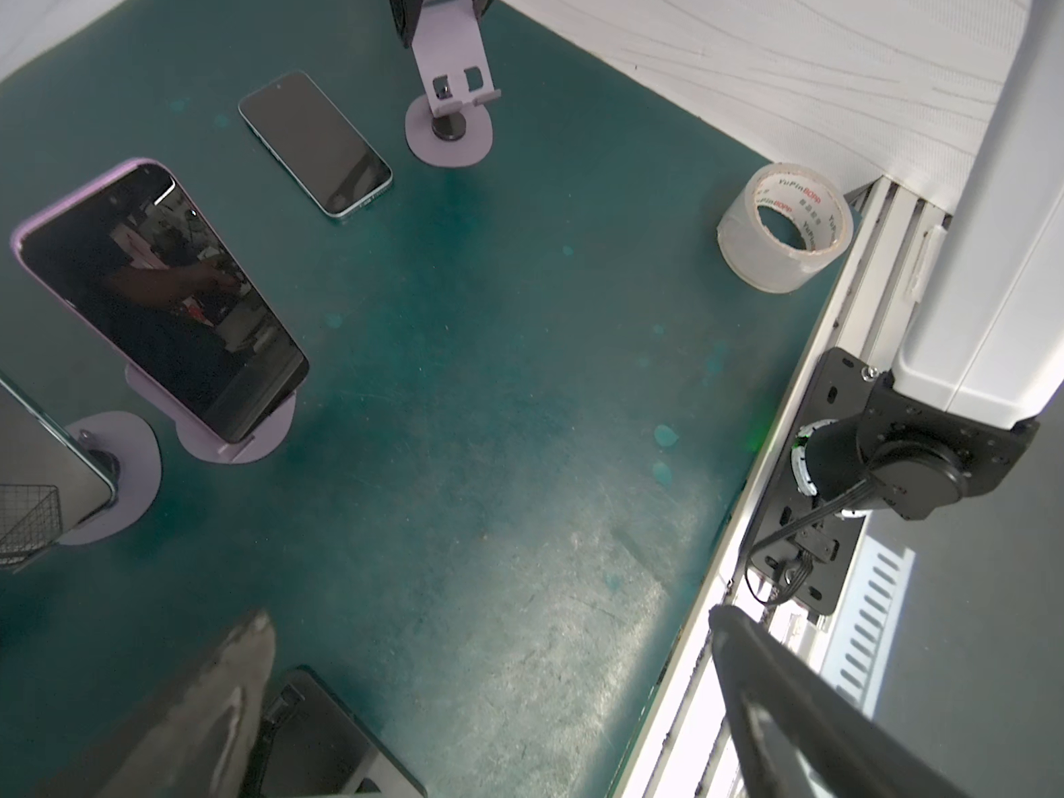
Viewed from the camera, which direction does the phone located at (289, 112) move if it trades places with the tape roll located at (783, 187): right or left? right
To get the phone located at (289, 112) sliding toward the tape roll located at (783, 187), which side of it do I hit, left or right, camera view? left
